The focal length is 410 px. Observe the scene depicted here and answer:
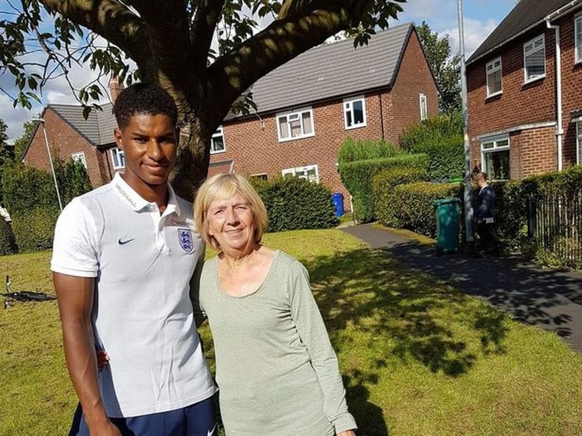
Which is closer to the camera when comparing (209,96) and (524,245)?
(209,96)

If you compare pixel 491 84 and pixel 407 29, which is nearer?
pixel 491 84

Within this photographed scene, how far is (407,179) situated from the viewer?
49.2ft

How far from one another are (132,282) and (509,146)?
16.3 meters

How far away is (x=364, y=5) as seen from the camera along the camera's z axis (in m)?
2.58

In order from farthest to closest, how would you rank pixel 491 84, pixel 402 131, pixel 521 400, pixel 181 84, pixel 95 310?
pixel 402 131, pixel 491 84, pixel 521 400, pixel 181 84, pixel 95 310

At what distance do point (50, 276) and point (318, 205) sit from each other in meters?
10.3

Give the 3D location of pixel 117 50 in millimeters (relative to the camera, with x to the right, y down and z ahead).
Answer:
(-1752, -1698, 4160)

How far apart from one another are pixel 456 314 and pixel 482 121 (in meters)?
14.7

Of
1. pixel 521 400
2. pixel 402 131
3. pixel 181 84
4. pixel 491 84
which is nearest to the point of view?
pixel 181 84

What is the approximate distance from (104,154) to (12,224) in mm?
9619

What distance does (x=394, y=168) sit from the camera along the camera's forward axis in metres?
16.4

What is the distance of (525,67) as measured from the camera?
48.3 ft

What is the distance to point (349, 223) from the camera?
18203mm

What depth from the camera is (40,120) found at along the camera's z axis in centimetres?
2494

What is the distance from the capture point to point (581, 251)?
725 cm

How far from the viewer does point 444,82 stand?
160 ft

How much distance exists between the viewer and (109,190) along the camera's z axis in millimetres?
1670

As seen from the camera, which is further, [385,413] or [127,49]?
[385,413]

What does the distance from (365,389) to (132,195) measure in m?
3.28

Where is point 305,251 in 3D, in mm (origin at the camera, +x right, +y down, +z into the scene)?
(409, 951, 11781)

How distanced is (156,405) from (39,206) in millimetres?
23796

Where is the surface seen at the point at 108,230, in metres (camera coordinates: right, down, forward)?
(-0.69, 0.05, 1.57)
